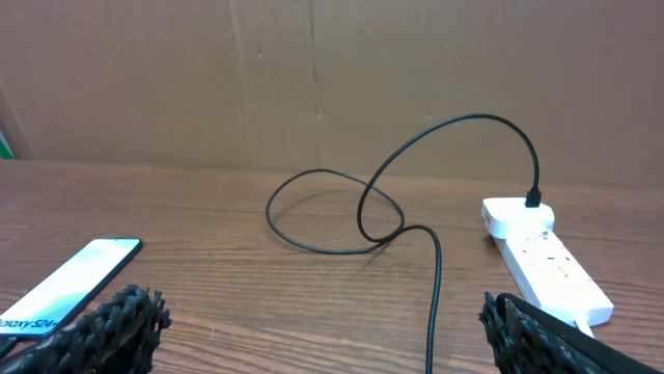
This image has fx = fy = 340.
The fingertips would come level with the phone after a forward move of 7.8 inches.
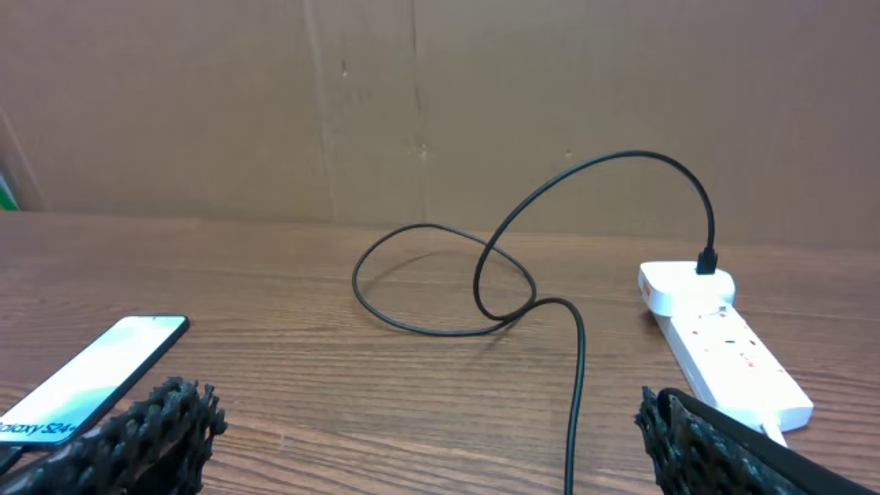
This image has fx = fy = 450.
The fingertips would come level with the phone after a forward move of 7.8 inches.
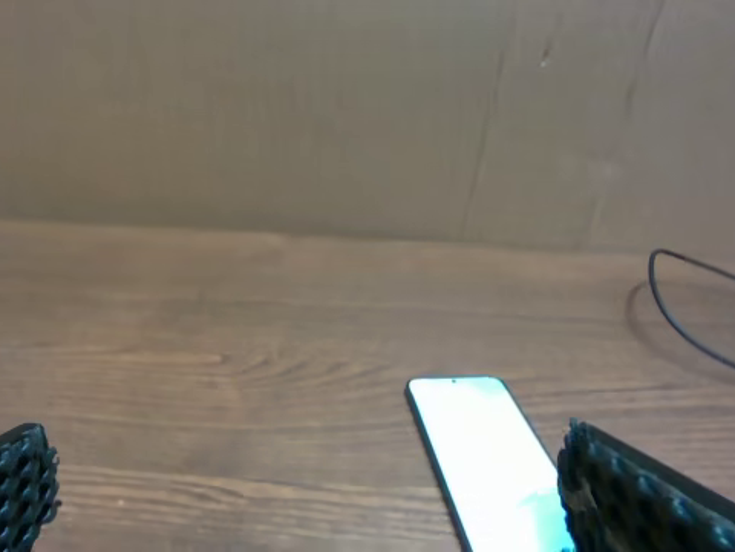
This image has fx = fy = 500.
The fingertips would come level with the phone after a forward move of 6.3 inches.
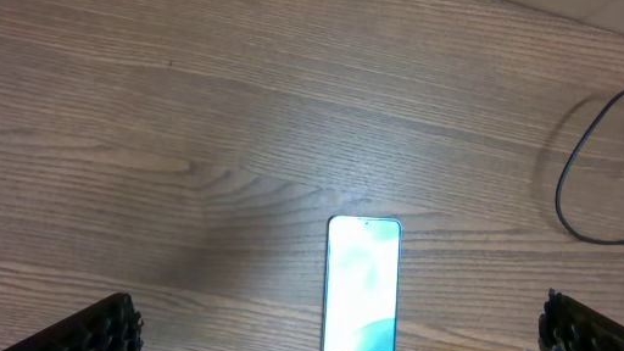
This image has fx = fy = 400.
The fingertips would come level with the phone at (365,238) after a forward move of 10.4 inches.
